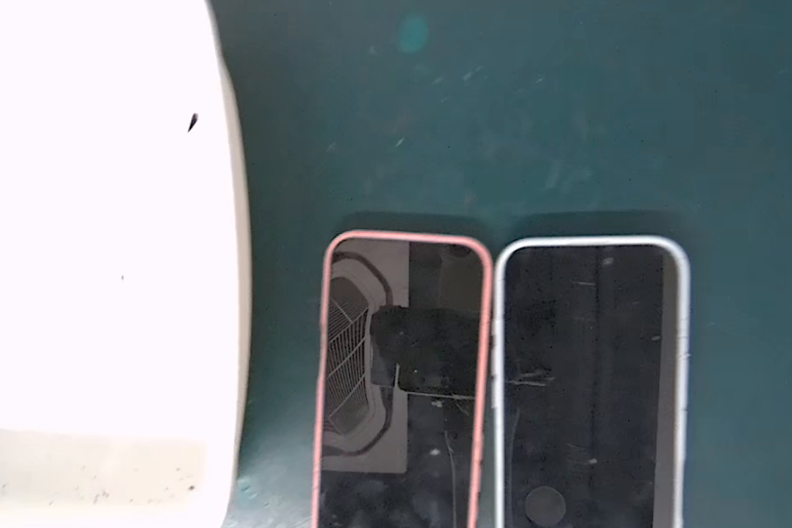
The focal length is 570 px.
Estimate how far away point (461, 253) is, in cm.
25.4
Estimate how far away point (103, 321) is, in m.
0.295
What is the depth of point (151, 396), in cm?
29.3
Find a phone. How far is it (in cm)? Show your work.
Position in the image: (408, 286)
Edge pixels: (317, 404), (482, 415)
Apparent size = sqrt((482 - 317)**2 + (415 - 404)**2) = 165 px
True size ~ 7.6 cm
Distance from the camera = focal length * true size / apparent size = 570 * 7.6 / 165 = 26.3 cm
